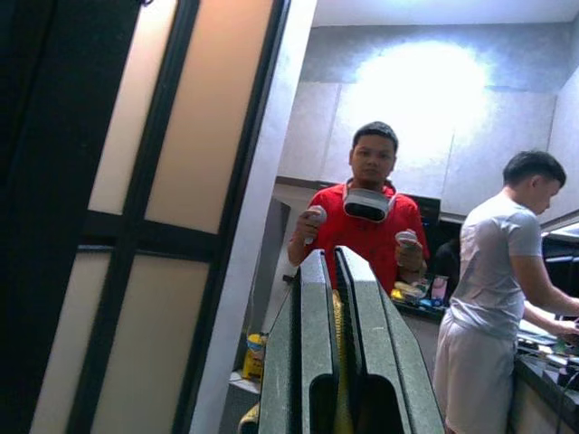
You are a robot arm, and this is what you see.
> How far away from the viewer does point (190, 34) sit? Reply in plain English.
Estimated at 86.8 centimeters.
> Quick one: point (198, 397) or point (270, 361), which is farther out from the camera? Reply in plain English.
Point (198, 397) is farther.
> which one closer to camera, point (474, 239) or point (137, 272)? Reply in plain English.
I'd say point (137, 272).
